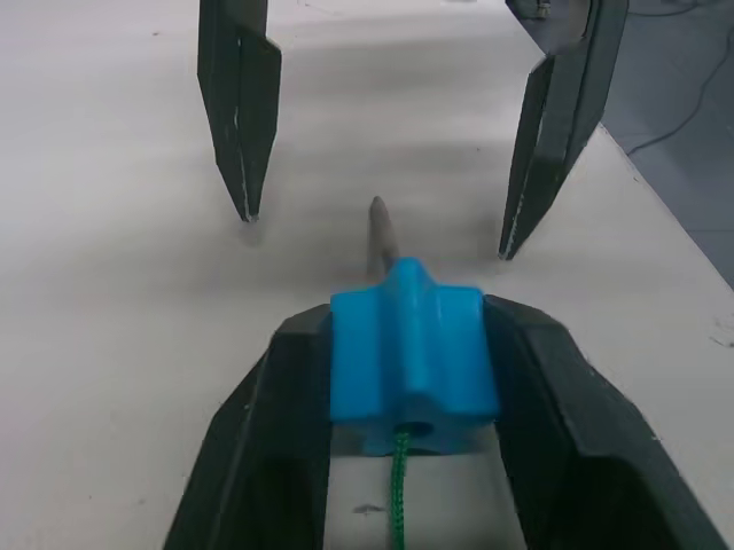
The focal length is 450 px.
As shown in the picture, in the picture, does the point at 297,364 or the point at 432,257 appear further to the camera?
the point at 432,257

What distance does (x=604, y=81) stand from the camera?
102mm

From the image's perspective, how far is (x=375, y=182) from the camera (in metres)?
0.15

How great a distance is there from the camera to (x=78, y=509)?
3.54 inches

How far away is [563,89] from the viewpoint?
0.332ft

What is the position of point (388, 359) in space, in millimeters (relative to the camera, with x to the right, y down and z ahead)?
(4, 15, 80)

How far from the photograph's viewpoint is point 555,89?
0.10 metres

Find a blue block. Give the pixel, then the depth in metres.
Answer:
(412, 361), 0.075 metres

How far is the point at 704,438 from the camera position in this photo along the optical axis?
0.309ft

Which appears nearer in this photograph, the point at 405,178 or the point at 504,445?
the point at 504,445

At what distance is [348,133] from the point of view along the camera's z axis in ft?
0.58

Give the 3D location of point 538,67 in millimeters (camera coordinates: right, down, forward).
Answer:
(41, -49, 107)

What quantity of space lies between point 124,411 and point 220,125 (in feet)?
0.24

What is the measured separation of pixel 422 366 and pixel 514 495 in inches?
1.07

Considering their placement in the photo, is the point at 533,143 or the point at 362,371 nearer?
the point at 362,371

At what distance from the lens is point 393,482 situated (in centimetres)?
8.7

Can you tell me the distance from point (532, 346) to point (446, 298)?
0.02m

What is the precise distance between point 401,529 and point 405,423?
0.070ft
